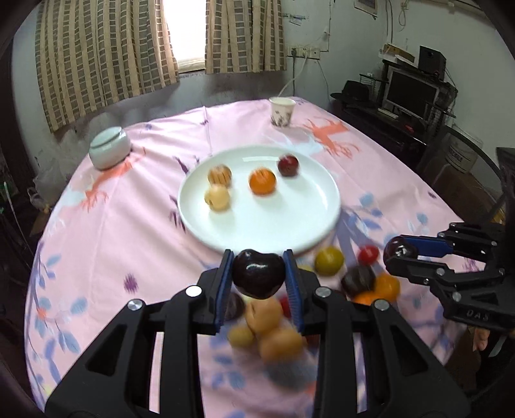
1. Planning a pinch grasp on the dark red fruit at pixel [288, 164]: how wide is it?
3.8 cm
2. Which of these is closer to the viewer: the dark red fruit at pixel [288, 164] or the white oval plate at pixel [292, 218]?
the white oval plate
